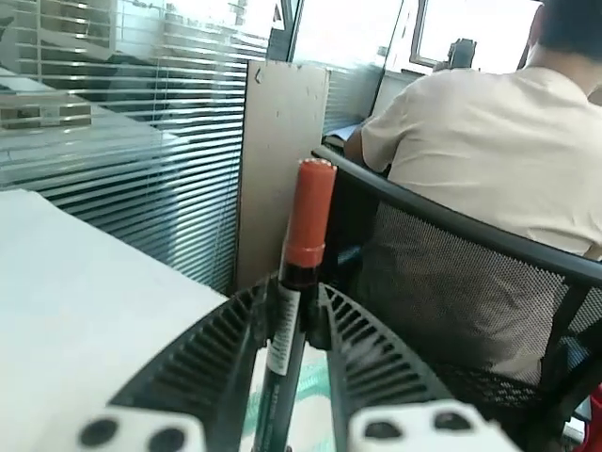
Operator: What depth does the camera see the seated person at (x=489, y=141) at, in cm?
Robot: 63.5 cm
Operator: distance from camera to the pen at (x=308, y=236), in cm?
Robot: 12.6 cm
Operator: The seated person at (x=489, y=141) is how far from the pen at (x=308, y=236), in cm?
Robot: 59.0 cm
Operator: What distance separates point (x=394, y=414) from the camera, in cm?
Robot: 7.7 cm
